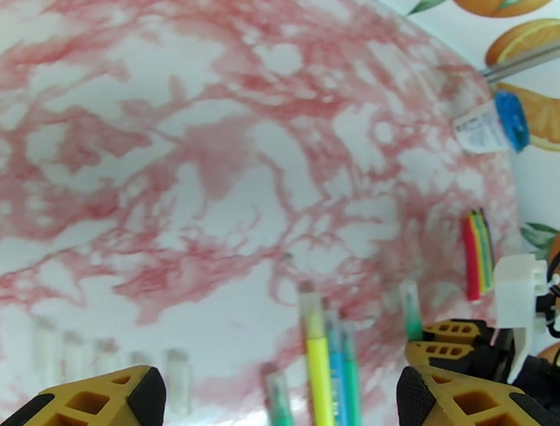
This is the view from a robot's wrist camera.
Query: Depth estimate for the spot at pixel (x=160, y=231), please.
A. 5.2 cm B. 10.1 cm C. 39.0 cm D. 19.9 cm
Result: D
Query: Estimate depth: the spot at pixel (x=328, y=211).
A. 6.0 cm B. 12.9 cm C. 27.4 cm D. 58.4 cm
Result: C
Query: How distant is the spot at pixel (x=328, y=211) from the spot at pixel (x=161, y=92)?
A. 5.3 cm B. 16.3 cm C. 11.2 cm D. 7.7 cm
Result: B
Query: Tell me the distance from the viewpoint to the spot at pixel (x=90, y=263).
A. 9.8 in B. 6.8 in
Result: B
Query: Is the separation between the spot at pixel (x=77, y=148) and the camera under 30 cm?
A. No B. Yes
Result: B
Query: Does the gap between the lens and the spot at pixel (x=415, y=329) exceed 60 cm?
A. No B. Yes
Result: A
